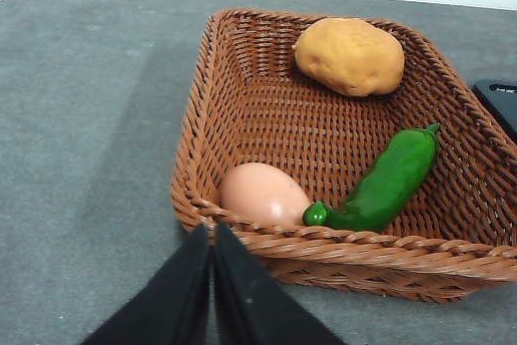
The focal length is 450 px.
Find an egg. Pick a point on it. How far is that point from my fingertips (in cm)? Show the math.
Where the fingertips would meet: pixel (215, 236), depth ≈ 12.3 cm
Egg: pixel (259, 192), depth ≈ 25.6 cm
Forward = object depth − fingertip depth = 25.6 − 12.3 = 13.3 cm
Right of the fingertips ≈ 2.5 cm
Down from the fingertips ≈ 0.7 cm
Straight-line distance = √(forward² + right² + down²) = √(13.3² + 2.5² + 0.7²) = 13.6 cm
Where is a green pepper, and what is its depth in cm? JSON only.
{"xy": [390, 182], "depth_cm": 28.1}
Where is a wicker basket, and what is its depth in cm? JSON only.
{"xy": [455, 242], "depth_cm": 20.4}
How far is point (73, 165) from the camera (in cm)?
32.9
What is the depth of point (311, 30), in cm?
39.3
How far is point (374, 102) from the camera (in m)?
0.414
